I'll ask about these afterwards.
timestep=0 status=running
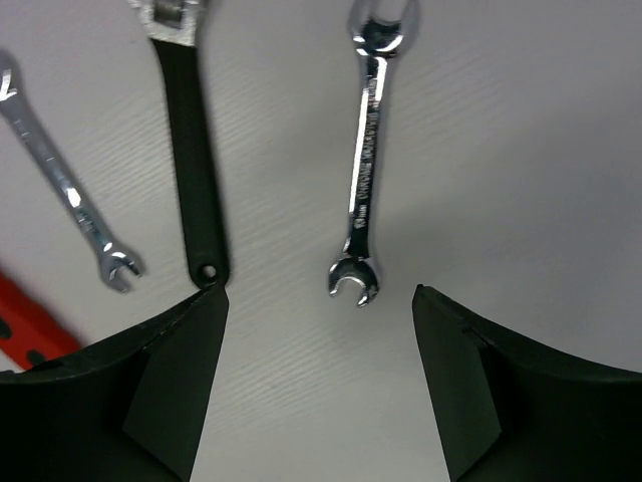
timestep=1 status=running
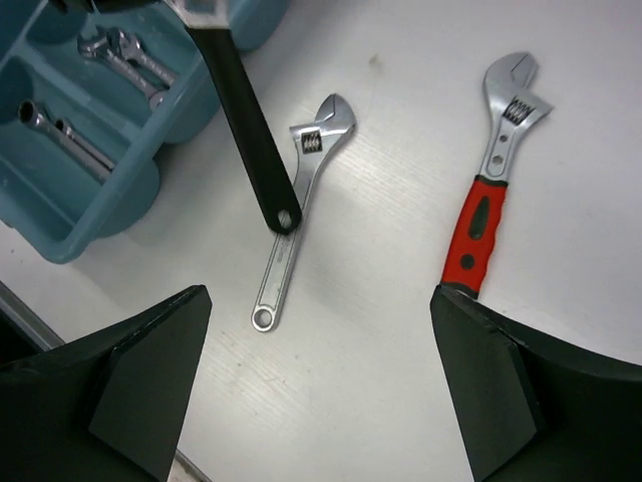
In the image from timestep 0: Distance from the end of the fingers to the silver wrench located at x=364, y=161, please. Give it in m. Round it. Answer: about 0.08 m
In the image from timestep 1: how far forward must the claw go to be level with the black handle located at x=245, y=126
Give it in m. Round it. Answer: about 0.12 m
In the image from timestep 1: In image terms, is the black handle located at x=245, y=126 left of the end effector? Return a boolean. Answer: true
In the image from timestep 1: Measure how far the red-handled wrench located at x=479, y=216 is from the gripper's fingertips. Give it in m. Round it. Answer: about 0.24 m
